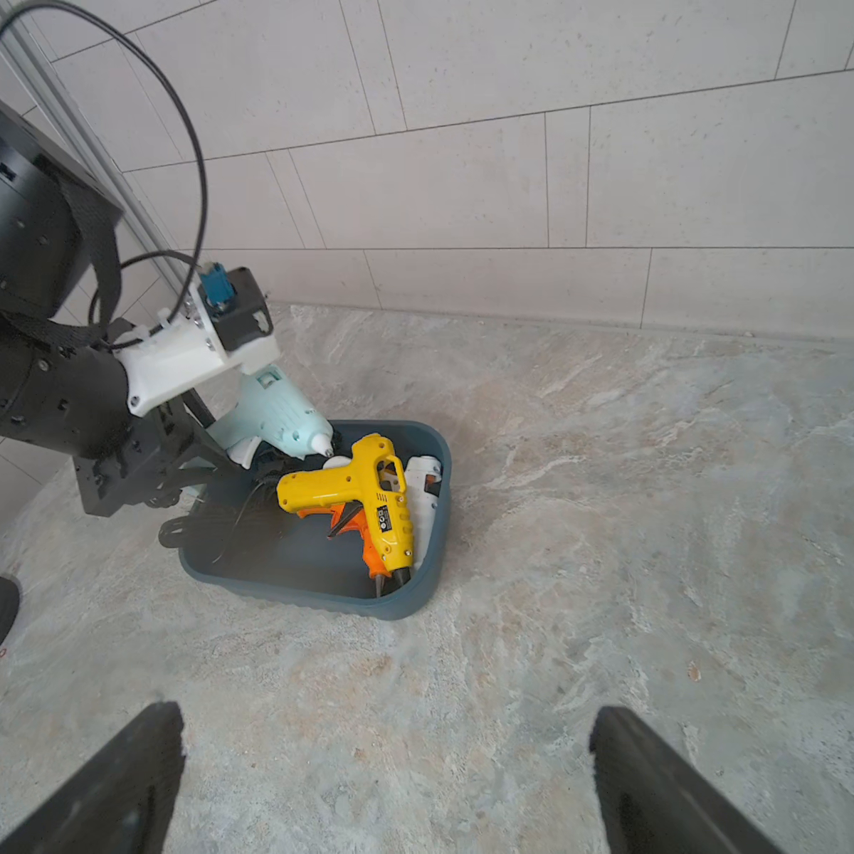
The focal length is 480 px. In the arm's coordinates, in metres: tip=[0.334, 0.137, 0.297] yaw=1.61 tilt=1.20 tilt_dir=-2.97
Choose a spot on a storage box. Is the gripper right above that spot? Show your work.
Storage box: pixel (314, 601)
Going straight down, the gripper lands at: (522, 845)
Offset right in the image ≈ -0.143 m
Offset up in the image ≈ 0.152 m
Image right, in the arm's axes = (cos(yaw), sin(yaw)) = (cos(1.61), sin(1.61)) = (-0.039, 0.999)
Image up, in the arm's axes = (-sin(yaw), cos(yaw)) = (-0.999, -0.039)
Move = offset right × image right + offset up × image up = -0.143 × (-0.039, 0.999) + 0.152 × (-0.999, -0.039) = (-0.146, -0.149) m
New position = tip + move = (0.334, 0.137) + (-0.146, -0.149) = (0.188, -0.012) m
Distance to move = √((-0.146)² + (-0.149)²) = 0.209 m
Lined up (within 0.02 m)? 0.209 ≥ 0.02, so no
